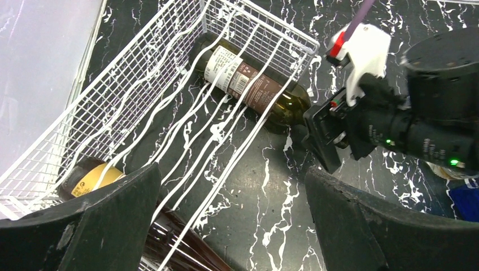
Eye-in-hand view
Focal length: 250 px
- After mirroring the image left-to-right, on which side of the gripper, left or right, would the wine bottle at pixel 195,258 sit?
- Right
- Rotate the picture 270 degrees clockwise. Does the gold-capped dark bottle at pixel 291,105 end up above or below the wine bottle at pixel 195,258?
- Above
